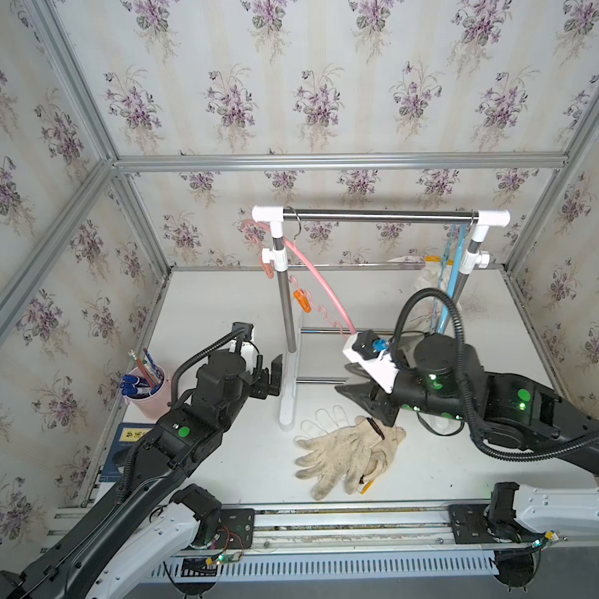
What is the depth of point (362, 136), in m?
0.957
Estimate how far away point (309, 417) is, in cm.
90.5
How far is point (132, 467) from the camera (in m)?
0.479
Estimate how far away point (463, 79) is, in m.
0.853
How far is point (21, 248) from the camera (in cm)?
70.8
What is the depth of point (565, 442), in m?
0.413
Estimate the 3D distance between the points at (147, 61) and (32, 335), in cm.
62.9
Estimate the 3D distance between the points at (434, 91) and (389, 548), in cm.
101.9
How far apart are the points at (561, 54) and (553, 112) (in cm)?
12.8
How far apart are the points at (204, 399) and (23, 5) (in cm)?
82.0
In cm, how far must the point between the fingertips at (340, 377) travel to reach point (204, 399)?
21.2
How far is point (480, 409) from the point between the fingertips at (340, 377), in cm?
22.4
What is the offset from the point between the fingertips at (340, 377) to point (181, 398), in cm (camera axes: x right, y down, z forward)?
-24.7, 2.5, -3.5
